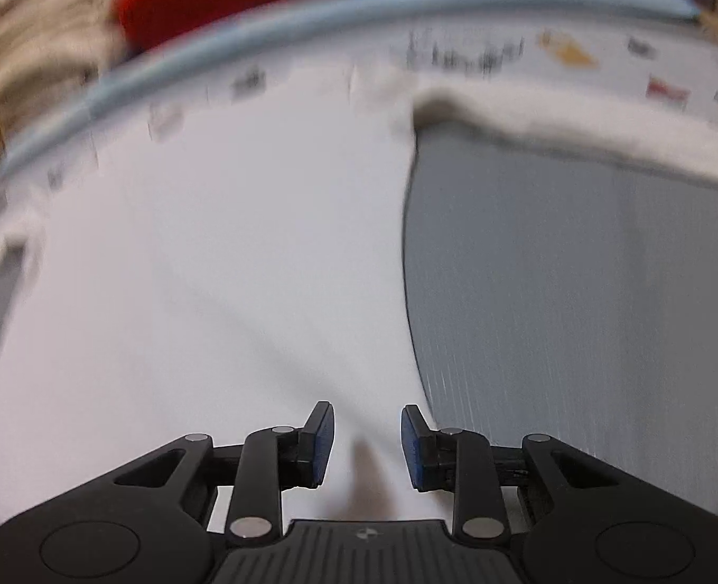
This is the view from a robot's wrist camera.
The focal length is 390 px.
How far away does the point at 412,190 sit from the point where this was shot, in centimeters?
about 30.6 centimeters
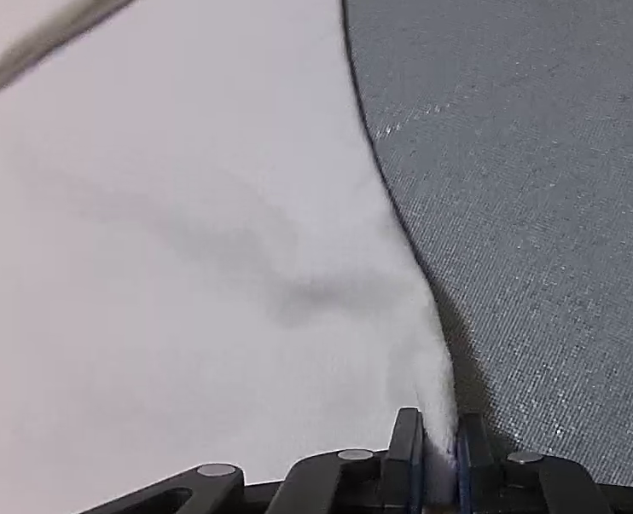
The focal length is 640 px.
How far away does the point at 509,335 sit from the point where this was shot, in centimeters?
about 19.1 centimeters
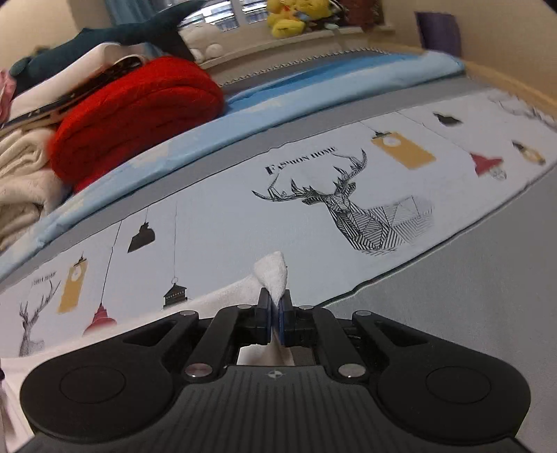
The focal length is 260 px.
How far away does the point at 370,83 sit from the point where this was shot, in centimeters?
about 55.0 centimeters
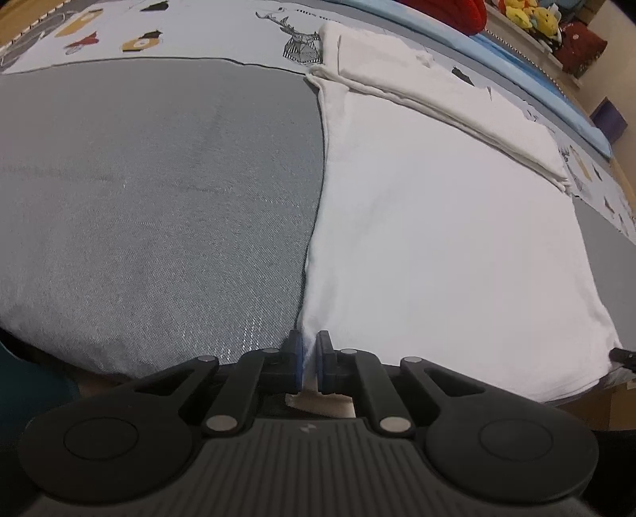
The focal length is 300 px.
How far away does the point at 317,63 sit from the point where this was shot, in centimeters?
about 31.4 centimeters
